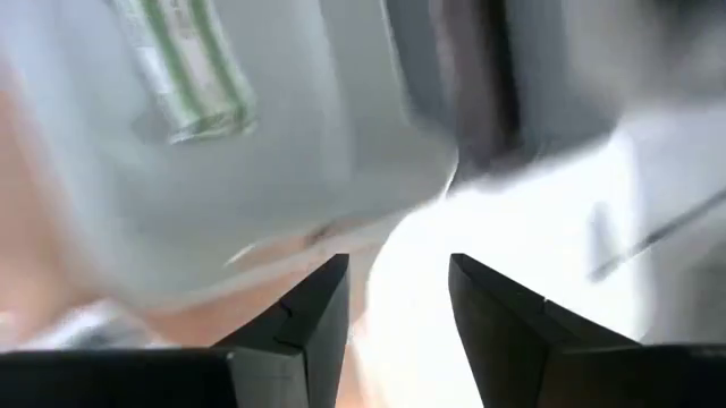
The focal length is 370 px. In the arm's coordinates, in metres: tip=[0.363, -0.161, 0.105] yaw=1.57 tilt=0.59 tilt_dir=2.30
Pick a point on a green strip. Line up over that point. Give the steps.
Green strip: at (167, 43)
Where the gripper would land: (298, 243)
Gap right in the picture: about -0.067 m
Gap up in the picture: about 0.098 m
Picture right, in the arm's axes = (cos(yaw), sin(yaw)) = (cos(1.57), sin(1.57)) = (0.001, 1.000)
Picture up, in the arm's axes = (-sin(yaw), cos(yaw)) = (-1.000, 0.001)
Move = gap right * picture right + gap up * picture up = -0.067 * (0.001, 1.000) + 0.098 * (-1.000, 0.001) = (-0.098, -0.067) m
Target = tip + move = (0.363, -0.161) + (-0.098, -0.067) = (0.265, -0.228) m
Distance to move = sqrt((-0.098)^2 + (-0.067)^2) = 0.119 m
Lined up before moving (within 0.02 m)? 0.119 >= 0.02, so no
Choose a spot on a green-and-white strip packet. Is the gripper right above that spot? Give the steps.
Green-and-white strip packet: at (202, 90)
Where the gripper would land: (298, 243)
Gap right in the picture: about -0.051 m
Gap up in the picture: about 0.078 m
Picture right, in the arm's axes = (cos(yaw), sin(yaw)) = (cos(1.57), sin(1.57)) = (0.001, 1.000)
Picture up, in the arm's axes = (-sin(yaw), cos(yaw)) = (-1.000, 0.001)
Move = gap right * picture right + gap up * picture up = -0.051 * (0.001, 1.000) + 0.078 * (-1.000, 0.001) = (-0.078, -0.051) m
Target = tip + move = (0.363, -0.161) + (-0.078, -0.051) = (0.285, -0.212) m
Distance to move = sqrt((-0.078)^2 + (-0.051)^2) = 0.093 m
Lined up (within 0.02 m)? 0.093 >= 0.02, so no
